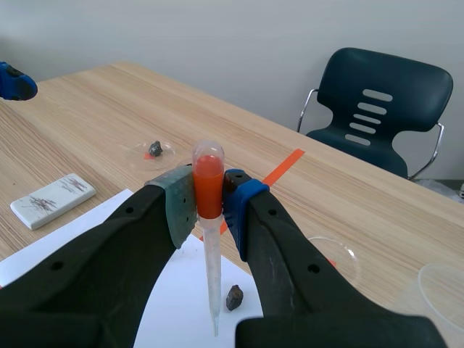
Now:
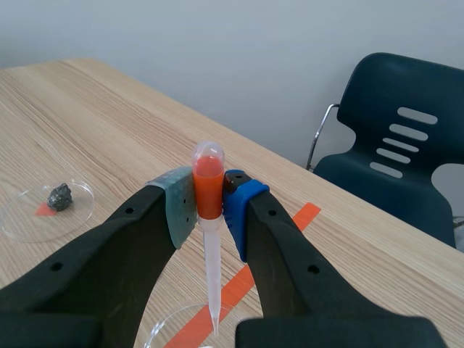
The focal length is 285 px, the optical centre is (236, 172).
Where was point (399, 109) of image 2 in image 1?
[363, 91]
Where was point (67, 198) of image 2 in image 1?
[160, 148]
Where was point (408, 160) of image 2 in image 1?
[374, 131]
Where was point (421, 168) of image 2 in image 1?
[384, 136]
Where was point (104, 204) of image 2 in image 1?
[180, 153]
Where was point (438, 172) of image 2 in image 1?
[396, 138]
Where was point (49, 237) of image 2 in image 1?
[157, 168]
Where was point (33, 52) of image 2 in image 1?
[72, 57]
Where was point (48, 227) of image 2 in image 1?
[154, 164]
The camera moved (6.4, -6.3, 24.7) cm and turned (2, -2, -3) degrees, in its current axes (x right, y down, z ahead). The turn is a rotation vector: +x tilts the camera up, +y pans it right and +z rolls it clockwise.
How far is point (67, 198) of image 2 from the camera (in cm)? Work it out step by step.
Same point in image 1: (160, 148)
Lens distortion: small
Corrected for the turn = (160, 148) rotated by (-2, 2, 3) degrees = (172, 155)
Parallax in x = 172 − 67 = 105 px
Pixels from centre = 172 − 236 = -64 px
Depth = (focal length × move right − pixels from centre × move ahead) / parallax = (285 × 6.4 − (-64) × 24.7) / 105 = (1824 − (-1580.8)) / 105 = 3404.8 / 105 = 32.4 cm
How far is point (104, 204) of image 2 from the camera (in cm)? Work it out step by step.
Same point in image 1: (180, 153)
Lens distortion: small
Corrected for the turn = (180, 153) rotated by (-2, 2, 3) degrees = (191, 160)
Parallax in x = 191 − 104 = 87 px
Pixels from centre = 191 − 236 = -45 px
Depth = (focal length × move right − pixels from centre × move ahead) / parallax = (285 × 6.4 − (-45) × 24.7) / 87 = (1824 − (-1111.5)) / 87 = 2935.5 / 87 = 33.7 cm
